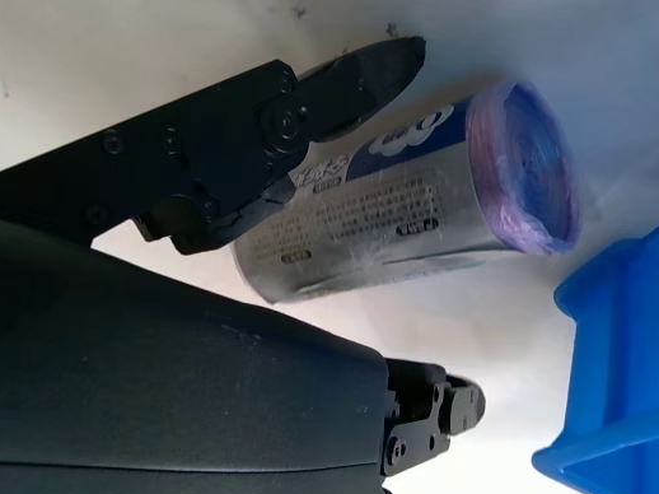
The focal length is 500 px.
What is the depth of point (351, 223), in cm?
14.9
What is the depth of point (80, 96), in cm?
21.4
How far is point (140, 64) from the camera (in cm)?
19.6
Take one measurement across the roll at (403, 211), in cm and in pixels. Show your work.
Actual size ≈ 4.3 cm
Edge pixels: (389, 131), (415, 275)
Size in pixels = √((415 - 389)² + (275 - 131)²) = 146 px
